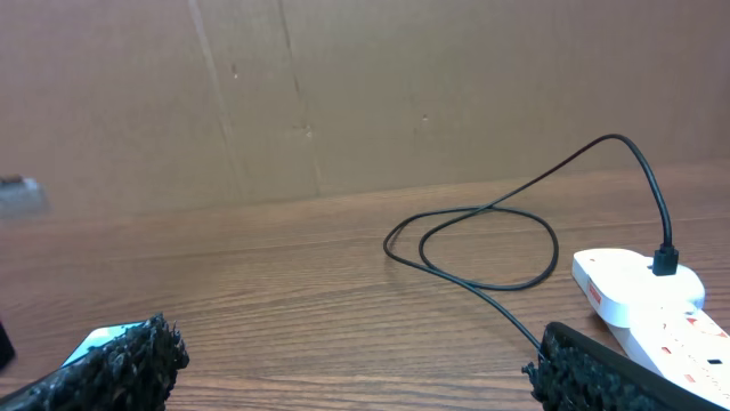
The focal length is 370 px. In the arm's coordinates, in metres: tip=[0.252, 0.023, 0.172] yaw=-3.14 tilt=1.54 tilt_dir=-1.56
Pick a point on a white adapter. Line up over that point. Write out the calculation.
White adapter: pixel (647, 304)
Where the gripper would land: below the image
Error right in the image ~ 0.187 m
Error up in the image ~ 0.140 m
Image right, in the arm's axes = (cos(yaw), sin(yaw)) = (cos(-3.14), sin(-3.14)) = (-1.000, -0.002)
Image up, in the arm's axes = (-sin(yaw), cos(yaw)) = (0.002, -1.000)
Move = error right * image right + error up * image up = 0.187 * (-1.000, -0.002) + 0.140 * (0.002, -1.000) = (-0.187, -0.140) m
Target = tip + move = (0.252, 0.023) + (-0.187, -0.140) = (0.065, -0.117) m
Distance to move = sqrt((-0.187)**2 + (-0.140)**2) = 0.234 m
Lined up before the move (within 0.02 m)? 0.234 >= 0.02, so no
